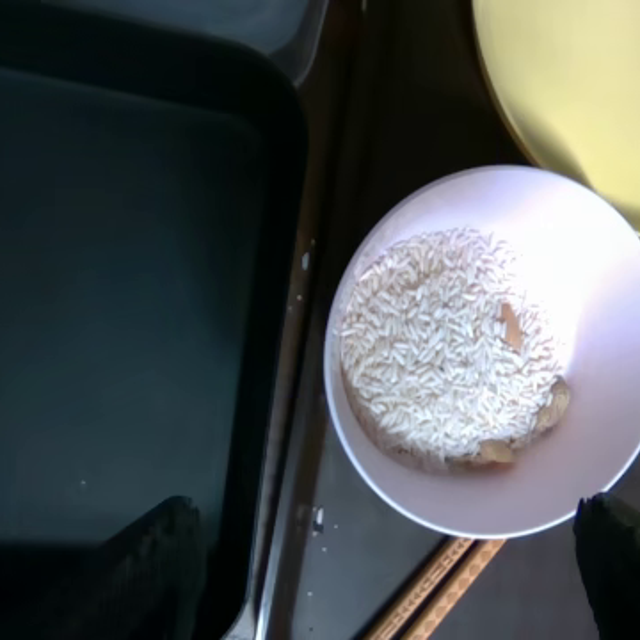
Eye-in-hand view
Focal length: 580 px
(1) Left or right: where is the black tray near (59,150) relative to the jaws? Tell me briefly.
Solution: I'm going with left.
(2) Advance the TCP 300 mm along its approach direction: would it remain short of the black tray near (59,150)?
Solution: no
